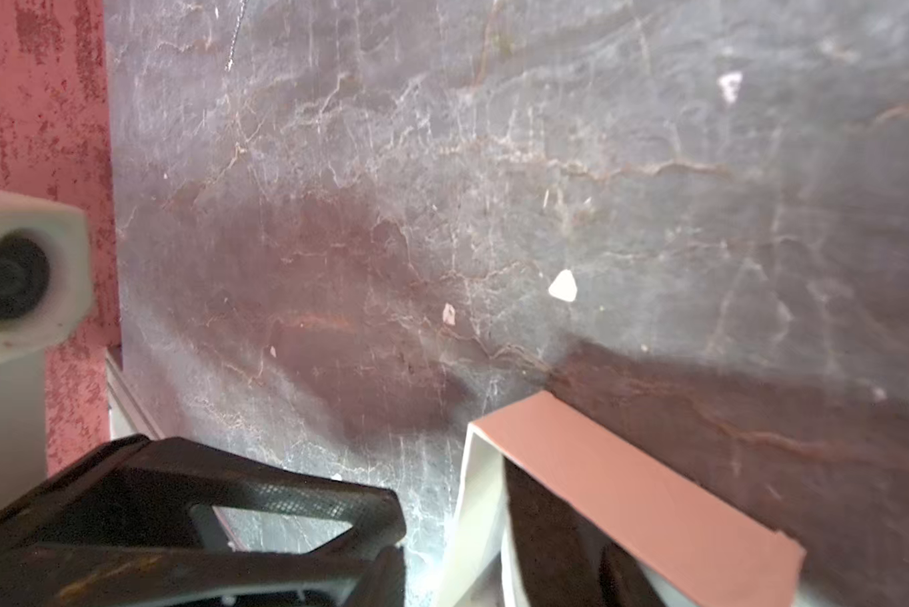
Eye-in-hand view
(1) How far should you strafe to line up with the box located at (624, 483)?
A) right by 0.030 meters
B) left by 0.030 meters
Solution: A
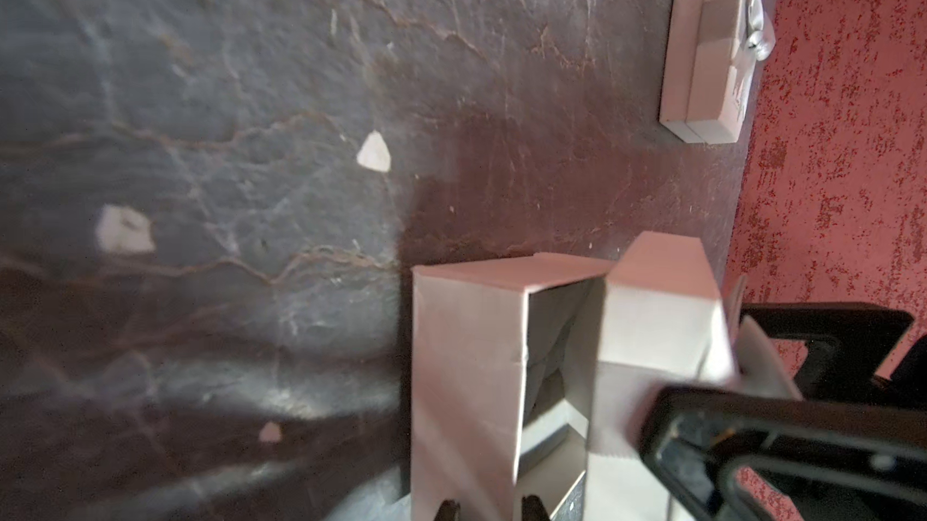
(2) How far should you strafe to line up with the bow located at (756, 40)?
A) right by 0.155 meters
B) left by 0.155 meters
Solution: A
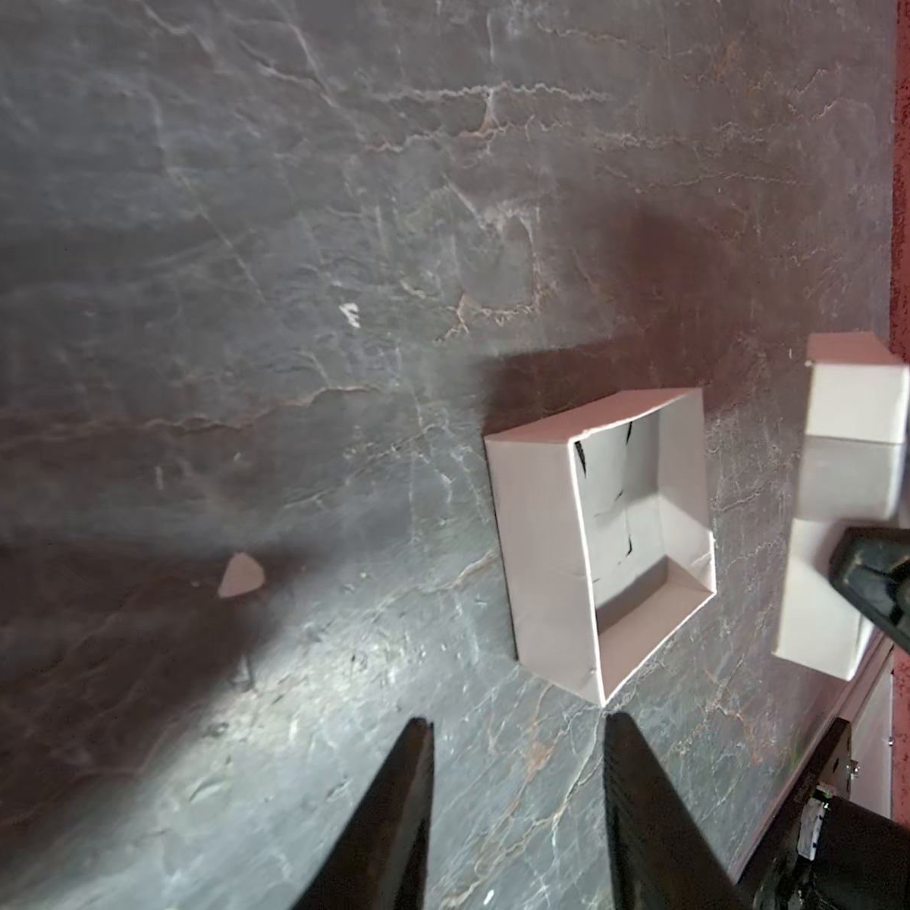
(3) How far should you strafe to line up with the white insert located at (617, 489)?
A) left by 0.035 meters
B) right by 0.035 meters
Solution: B
